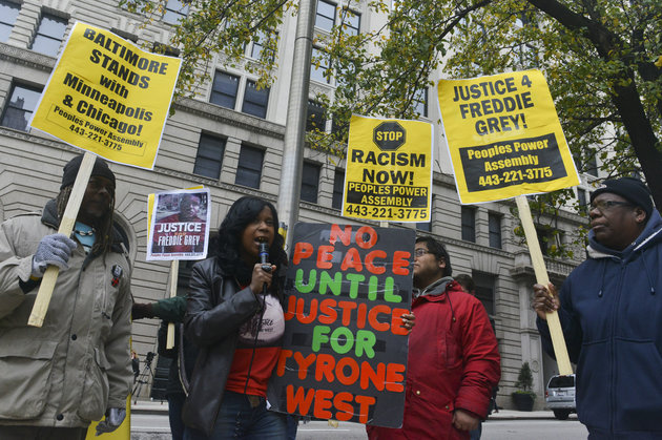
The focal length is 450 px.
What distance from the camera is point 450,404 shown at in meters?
3.01

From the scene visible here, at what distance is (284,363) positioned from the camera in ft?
9.63

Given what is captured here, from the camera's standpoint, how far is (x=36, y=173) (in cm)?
1553

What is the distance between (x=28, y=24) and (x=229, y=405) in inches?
774

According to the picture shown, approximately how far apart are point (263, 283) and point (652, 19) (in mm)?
8867

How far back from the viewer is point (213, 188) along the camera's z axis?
17953 millimetres

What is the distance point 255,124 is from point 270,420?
58.2ft

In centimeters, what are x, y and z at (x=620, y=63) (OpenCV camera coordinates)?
(471, -255, 730)

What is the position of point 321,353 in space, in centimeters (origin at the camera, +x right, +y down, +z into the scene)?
(-7, 90, 302)

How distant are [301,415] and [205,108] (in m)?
17.6

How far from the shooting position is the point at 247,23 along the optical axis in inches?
381

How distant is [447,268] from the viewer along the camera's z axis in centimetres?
384

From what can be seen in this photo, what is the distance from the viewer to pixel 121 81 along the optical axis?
11.1 feet

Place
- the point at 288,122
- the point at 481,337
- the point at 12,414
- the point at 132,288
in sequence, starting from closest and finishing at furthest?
the point at 12,414 < the point at 481,337 < the point at 288,122 < the point at 132,288

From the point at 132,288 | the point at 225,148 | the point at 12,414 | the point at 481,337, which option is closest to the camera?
the point at 12,414

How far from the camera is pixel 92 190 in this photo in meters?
2.88

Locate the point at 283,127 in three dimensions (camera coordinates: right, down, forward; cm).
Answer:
(-212, -410, 1986)

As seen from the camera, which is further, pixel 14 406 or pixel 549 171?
pixel 549 171

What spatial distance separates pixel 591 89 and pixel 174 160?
1434cm

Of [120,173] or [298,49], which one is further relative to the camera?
[120,173]

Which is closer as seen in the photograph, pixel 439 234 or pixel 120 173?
pixel 120 173

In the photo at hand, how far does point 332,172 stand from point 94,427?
685 inches

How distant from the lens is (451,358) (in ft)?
10.3
